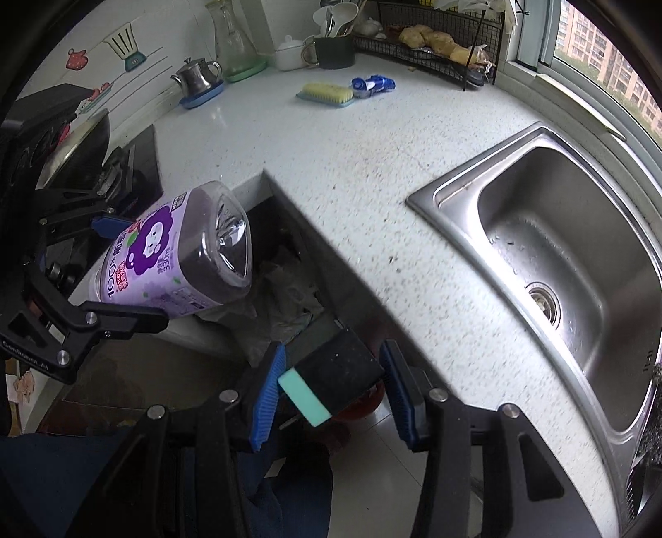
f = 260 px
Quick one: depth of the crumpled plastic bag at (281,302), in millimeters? 825mm
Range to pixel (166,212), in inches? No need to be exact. 5in
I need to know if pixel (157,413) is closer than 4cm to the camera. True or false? false
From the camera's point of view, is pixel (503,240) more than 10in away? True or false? true
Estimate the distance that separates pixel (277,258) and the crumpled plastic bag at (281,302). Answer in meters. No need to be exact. 0.18m
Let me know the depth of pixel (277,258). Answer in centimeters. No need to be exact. 70cm
